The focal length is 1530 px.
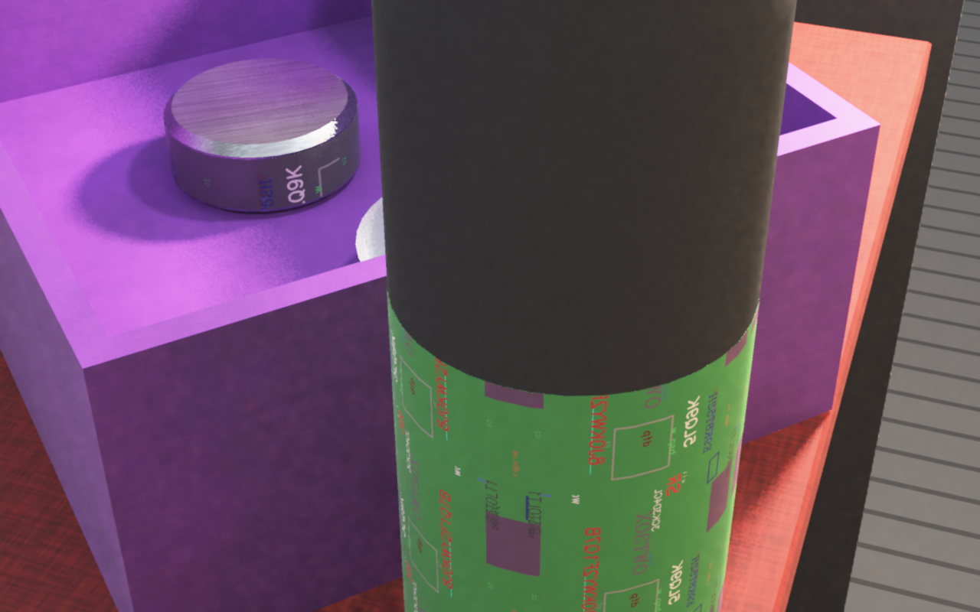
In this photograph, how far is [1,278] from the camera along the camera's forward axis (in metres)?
0.512

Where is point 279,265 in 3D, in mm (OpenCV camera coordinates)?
(-87, -17, 631)

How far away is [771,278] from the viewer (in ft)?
1.656

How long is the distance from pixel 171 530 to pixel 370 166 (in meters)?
0.289

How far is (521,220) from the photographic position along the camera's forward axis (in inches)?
11.95

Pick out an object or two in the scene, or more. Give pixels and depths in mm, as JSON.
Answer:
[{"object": "can", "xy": [262, 135], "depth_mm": 647}]

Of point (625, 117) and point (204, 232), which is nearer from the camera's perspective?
point (625, 117)

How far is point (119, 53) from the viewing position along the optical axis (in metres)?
0.758

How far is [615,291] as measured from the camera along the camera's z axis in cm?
31.2

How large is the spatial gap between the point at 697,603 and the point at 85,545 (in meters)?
0.222

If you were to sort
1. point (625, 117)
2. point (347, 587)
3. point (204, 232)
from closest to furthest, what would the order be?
1. point (625, 117)
2. point (347, 587)
3. point (204, 232)

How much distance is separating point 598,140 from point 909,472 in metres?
1.526

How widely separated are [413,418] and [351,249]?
11.33 inches

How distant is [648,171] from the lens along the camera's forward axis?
296 mm

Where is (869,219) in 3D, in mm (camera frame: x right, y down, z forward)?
(164, -37, 662)

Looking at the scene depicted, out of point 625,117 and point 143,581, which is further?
point 143,581

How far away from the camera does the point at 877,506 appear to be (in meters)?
1.686

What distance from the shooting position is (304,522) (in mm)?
461
